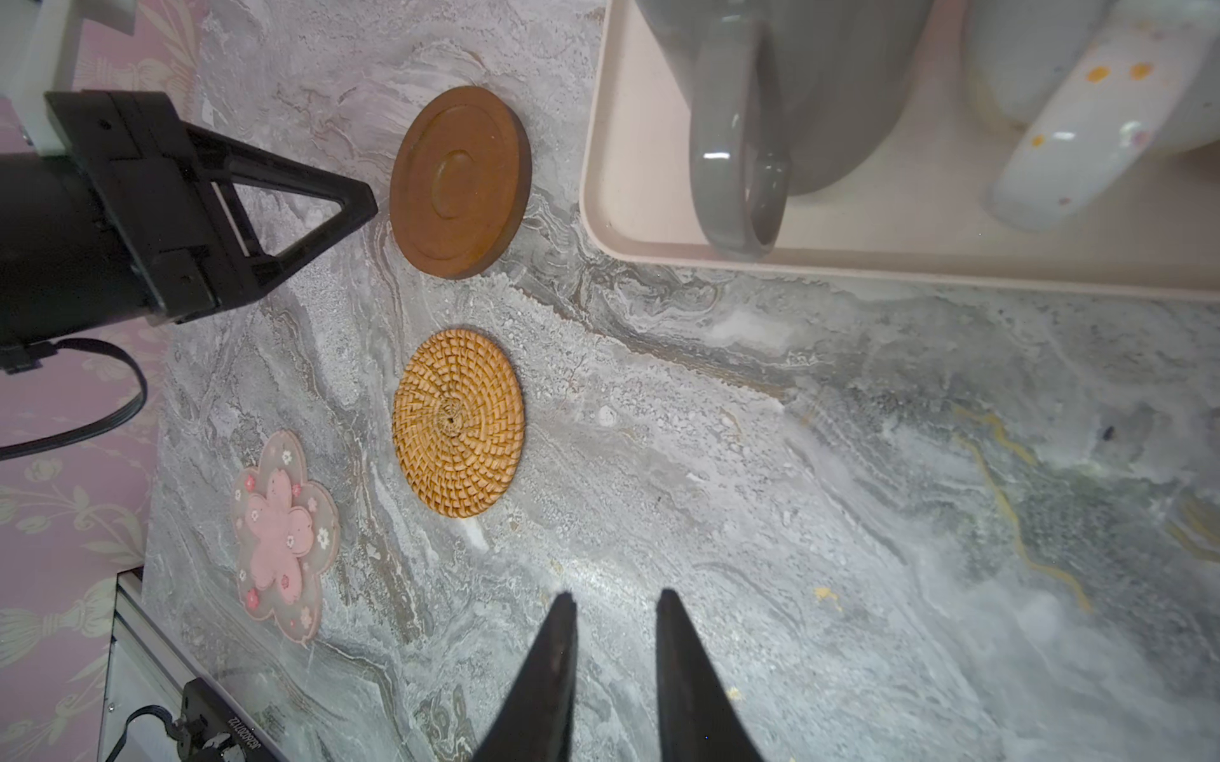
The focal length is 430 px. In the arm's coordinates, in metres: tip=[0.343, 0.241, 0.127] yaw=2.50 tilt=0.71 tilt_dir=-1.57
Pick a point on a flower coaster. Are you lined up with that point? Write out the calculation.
Flower coaster: pixel (286, 517)
Where the gripper would land if lowered straight down: (723, 509)
Offset right in the picture: about -0.351 m
Offset up in the picture: about -0.036 m
Picture right, in the arm's axes = (cos(yaw), sin(yaw)) = (cos(2.50), sin(2.50)) = (-0.801, 0.598)
Picture up, in the arm's axes = (-sin(yaw), cos(yaw)) = (-0.598, -0.801)
Move = offset right * picture right + offset up * picture up = -0.351 * (-0.801, 0.598) + (-0.036) * (-0.598, -0.801) = (0.303, -0.181) m
Goal = tip + move = (0.343, 0.241) + (0.303, -0.181) = (0.646, 0.060) m
Distance to move = sqrt(0.303^2 + (-0.181)^2) = 0.353 m
Lined up (within 0.02 m)? 0.353 >= 0.02, so no
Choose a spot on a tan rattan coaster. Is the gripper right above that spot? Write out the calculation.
Tan rattan coaster: pixel (459, 414)
Where the gripper would land if lowered straight down: (723, 509)
Offset right in the picture: about -0.158 m
Offset up in the picture: about 0.041 m
Picture right, in the arm's axes = (cos(yaw), sin(yaw)) = (cos(2.50), sin(2.50)) = (-0.801, 0.598)
Picture up, in the arm's axes = (-sin(yaw), cos(yaw)) = (-0.598, -0.801)
Move = offset right * picture right + offset up * picture up = -0.158 * (-0.801, 0.598) + 0.041 * (-0.598, -0.801) = (0.102, -0.127) m
Goal = tip + move = (0.343, 0.241) + (0.102, -0.127) = (0.445, 0.114) m
Distance to move = sqrt(0.102^2 + (-0.127)^2) = 0.163 m
Lined up (within 0.02 m)? 0.163 >= 0.02, so no
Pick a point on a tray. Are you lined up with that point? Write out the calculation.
Tray: pixel (900, 220)
Where the gripper would land if lowered straight down: (723, 509)
Offset right in the picture: about 0.072 m
Offset up in the picture: about 0.110 m
Picture right, in the arm's axes = (cos(yaw), sin(yaw)) = (cos(2.50), sin(2.50)) = (-0.801, 0.598)
Picture up, in the arm's axes = (-sin(yaw), cos(yaw)) = (-0.598, -0.801)
Move = offset right * picture right + offset up * picture up = 0.072 * (-0.801, 0.598) + 0.110 * (-0.598, -0.801) = (-0.123, -0.045) m
Goal = tip + move = (0.343, 0.241) + (-0.123, -0.045) = (0.220, 0.196) m
Distance to move = sqrt((-0.123)^2 + (-0.045)^2) = 0.131 m
Lined up (within 0.02 m)? 0.131 >= 0.02, so no
